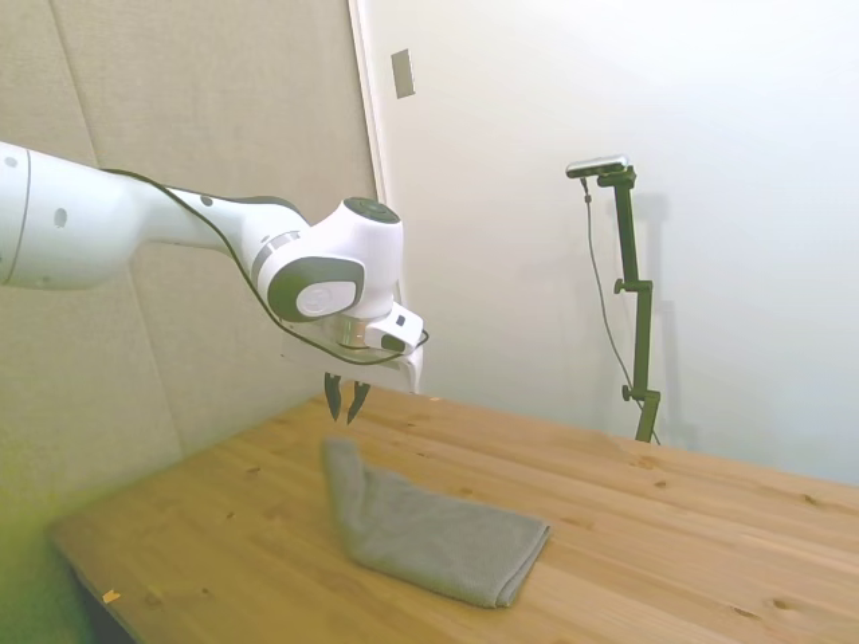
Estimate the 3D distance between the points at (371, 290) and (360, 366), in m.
0.139
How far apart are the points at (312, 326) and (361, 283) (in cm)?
13.7
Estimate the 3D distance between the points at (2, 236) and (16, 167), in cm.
5.3
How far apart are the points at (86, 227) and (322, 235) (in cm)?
22.5
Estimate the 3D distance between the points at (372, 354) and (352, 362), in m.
0.033
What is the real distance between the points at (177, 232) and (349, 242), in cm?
18.4
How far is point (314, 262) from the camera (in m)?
0.557
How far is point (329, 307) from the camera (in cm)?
58.7
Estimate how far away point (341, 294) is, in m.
0.585
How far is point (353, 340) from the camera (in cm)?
66.7
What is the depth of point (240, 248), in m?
0.608
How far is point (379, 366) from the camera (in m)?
0.715
